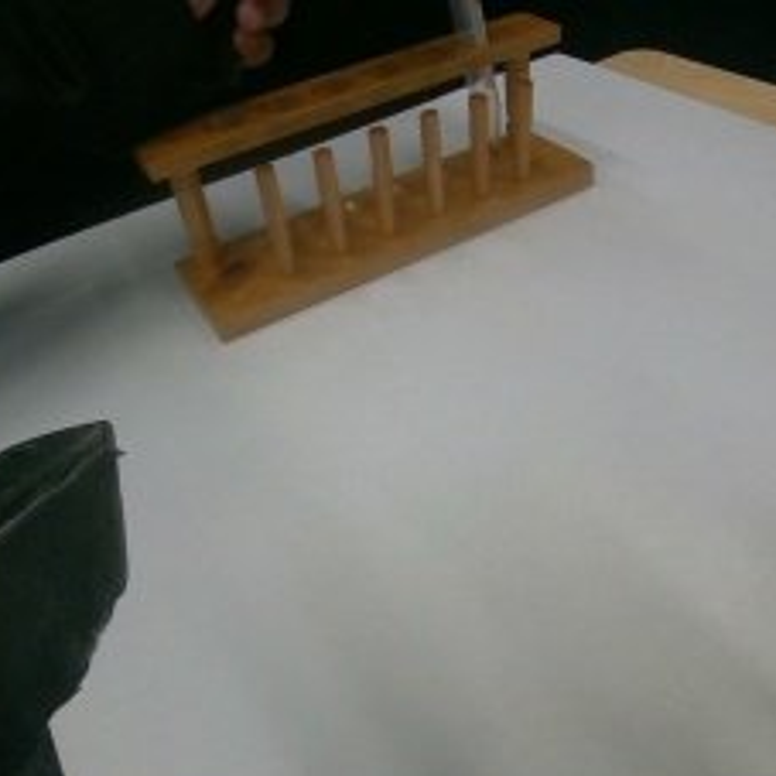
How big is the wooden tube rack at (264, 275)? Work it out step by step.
True size ≈ 20.2 cm
Opposite edges: (192, 237), (531, 110)
Size in pixels = √((531 − 192)² + (237 − 110)²) = 362 px
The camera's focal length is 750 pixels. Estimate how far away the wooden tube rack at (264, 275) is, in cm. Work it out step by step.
Distance = focal length × true size / size in pixels = 750 × 20.2 / 362 = 41.9 cm
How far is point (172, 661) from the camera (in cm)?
24.7
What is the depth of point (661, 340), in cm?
33.9
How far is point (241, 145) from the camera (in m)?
0.354
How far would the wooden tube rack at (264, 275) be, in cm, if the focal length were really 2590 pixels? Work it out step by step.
Distance = focal length × true size / size in pixels = 2590 × 20.2 / 362 = 144.5 cm
